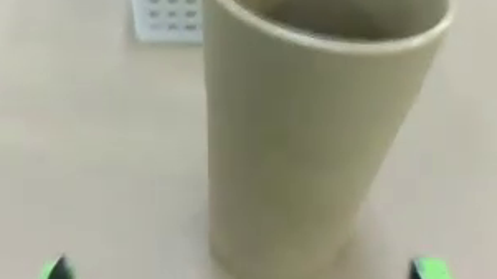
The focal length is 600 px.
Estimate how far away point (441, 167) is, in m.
0.347
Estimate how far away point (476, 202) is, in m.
0.329
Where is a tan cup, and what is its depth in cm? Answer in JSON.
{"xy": [327, 15], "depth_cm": 24.6}
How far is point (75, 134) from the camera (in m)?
0.344
